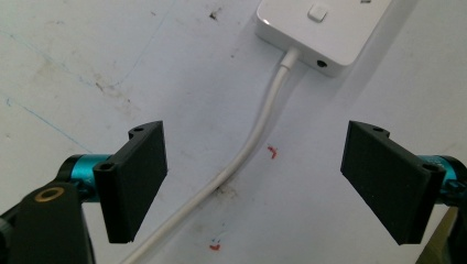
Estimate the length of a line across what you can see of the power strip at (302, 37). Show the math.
True size: about 8.4 cm
Edges: (261, 37), (368, 37)
Size in pixels = 368 - 261 = 107 px
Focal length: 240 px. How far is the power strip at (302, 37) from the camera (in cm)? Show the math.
Distance from the camera = focal length * true size / size in pixels = 240 * 8.4 / 107 = 18.8 cm
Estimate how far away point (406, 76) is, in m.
0.204
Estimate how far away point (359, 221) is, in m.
0.200
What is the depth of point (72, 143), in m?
0.226
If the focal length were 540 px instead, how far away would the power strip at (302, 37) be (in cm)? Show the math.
Distance from the camera = focal length * true size / size in pixels = 540 * 8.4 / 107 = 42.4 cm
